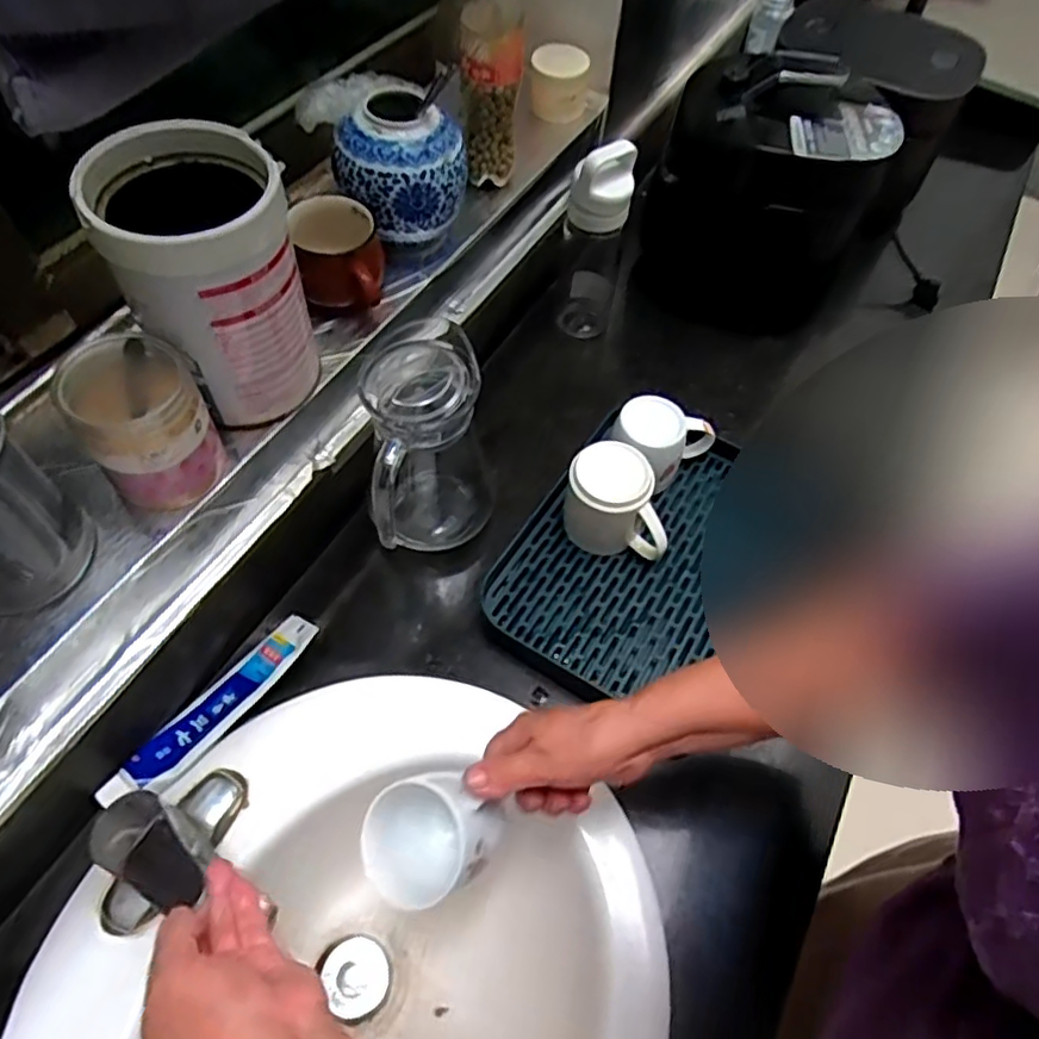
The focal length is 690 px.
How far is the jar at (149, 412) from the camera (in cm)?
51.4
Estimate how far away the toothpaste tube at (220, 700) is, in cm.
60.4
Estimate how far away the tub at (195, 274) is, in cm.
52.6
